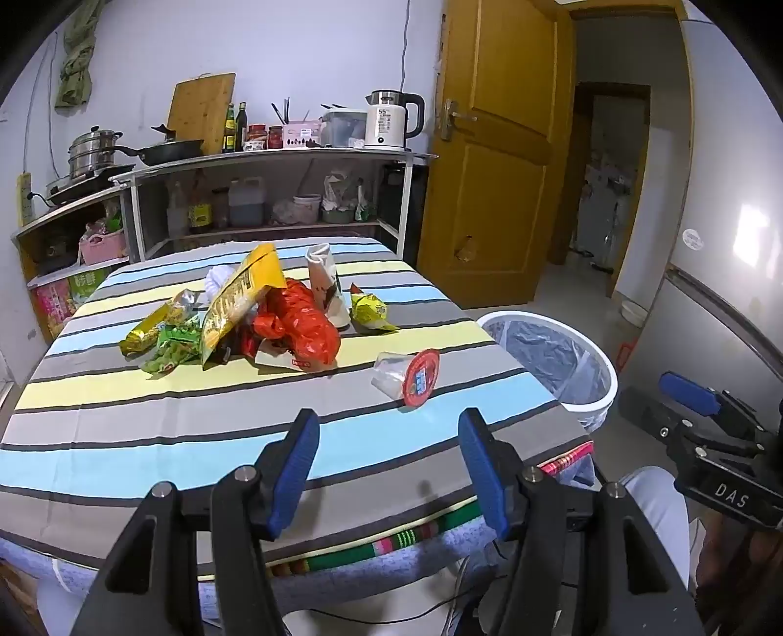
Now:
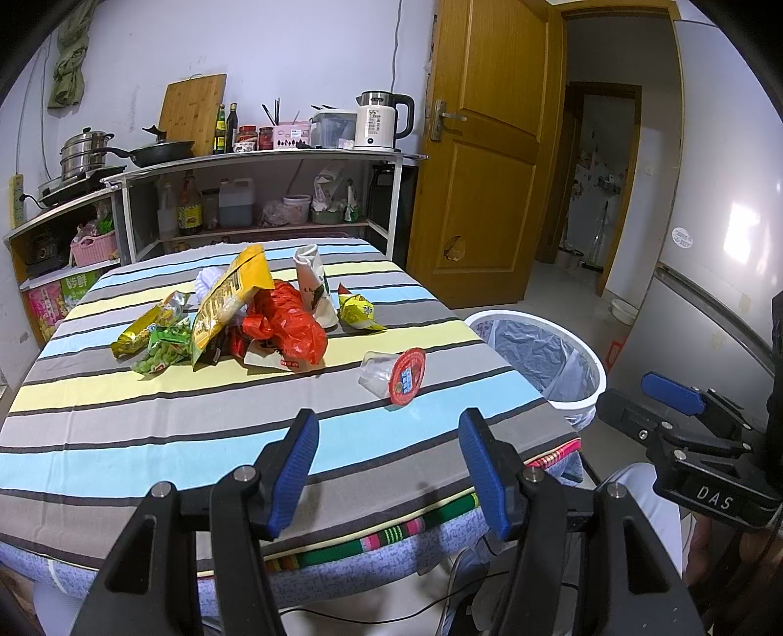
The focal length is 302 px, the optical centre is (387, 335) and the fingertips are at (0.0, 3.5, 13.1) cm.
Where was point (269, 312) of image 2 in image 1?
[281, 311]
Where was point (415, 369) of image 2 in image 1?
[429, 370]
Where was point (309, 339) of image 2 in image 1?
[322, 339]
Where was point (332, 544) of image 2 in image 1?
[344, 548]
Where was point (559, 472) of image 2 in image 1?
[571, 475]
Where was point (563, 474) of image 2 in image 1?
[575, 477]
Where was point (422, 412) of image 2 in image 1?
[435, 413]
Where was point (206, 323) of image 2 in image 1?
[216, 322]
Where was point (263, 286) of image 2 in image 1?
[274, 285]
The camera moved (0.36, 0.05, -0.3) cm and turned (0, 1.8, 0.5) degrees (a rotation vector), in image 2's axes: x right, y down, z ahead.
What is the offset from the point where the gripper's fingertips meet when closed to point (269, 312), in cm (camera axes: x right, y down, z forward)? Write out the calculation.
Same point in image 1: (281, 311)
Lens distortion: small
Without the rotation = (281, 311) rotated by (0, -1.8, -0.5) degrees = (270, 312)
Parallax in x = 270 - 269 = 1 px, too small to triangulate
Depth: about 24.7 cm
Right of the camera: about -10.2 cm
Down from the camera: about -2.0 cm
From the fingertips = (right, down, depth) - fingertips = (-10.2, -2.0, 24.7) - (0.0, 3.5, 13.1) = (-10.2, -5.5, 11.6) cm
Between the fingers? no
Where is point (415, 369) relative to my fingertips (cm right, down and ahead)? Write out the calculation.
Same point in image 1: (429, 370)
Lens distortion: small
Without the rotation = (429, 370) rotated by (0, -1.8, -0.5) degrees = (420, 370)
Parallax in x = 420 - 415 = 5 px, too small to triangulate
Depth: about 23.2 cm
Right of the camera = (x - centre x) * depth / focal length = (415 - 387) * 23.2 / 302 = 2.2 cm
Down from the camera = (y - centre y) * depth / focal length = (369 - 335) * 23.2 / 302 = 2.6 cm
From the fingertips = (right, down, depth) - fingertips = (2.2, 2.6, 23.2) - (0.0, 3.5, 13.1) = (2.2, -0.9, 10.1) cm
Between the fingers? no
